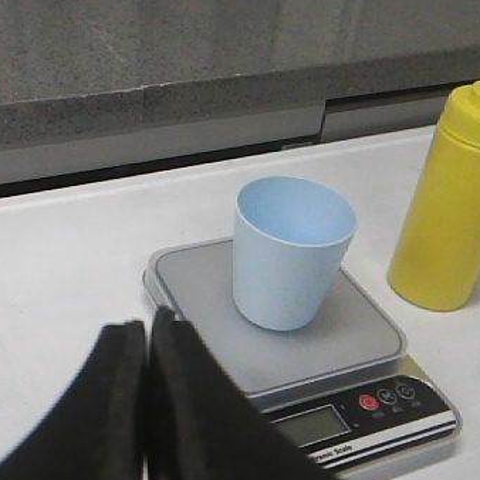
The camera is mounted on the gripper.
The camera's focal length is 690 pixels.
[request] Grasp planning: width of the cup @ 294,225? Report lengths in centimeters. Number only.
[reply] 6.5
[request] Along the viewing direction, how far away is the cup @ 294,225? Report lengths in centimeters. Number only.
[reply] 46.3
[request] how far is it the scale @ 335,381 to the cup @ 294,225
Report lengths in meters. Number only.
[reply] 0.102
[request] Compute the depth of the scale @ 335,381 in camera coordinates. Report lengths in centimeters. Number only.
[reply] 44.1
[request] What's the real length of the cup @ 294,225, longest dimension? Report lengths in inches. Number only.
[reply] 3.9
